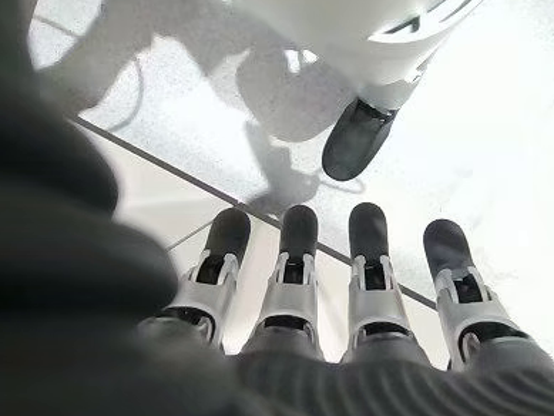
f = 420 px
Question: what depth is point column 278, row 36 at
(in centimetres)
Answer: 57.7 centimeters.

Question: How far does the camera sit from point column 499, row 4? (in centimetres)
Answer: 50.1 centimeters.

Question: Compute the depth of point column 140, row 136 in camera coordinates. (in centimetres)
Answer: 64.9 centimeters.

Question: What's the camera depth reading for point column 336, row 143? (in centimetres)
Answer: 56.7 centimeters.

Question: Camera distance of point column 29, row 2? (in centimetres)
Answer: 65.6 centimeters.

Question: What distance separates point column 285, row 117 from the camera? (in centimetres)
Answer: 59.5 centimeters.

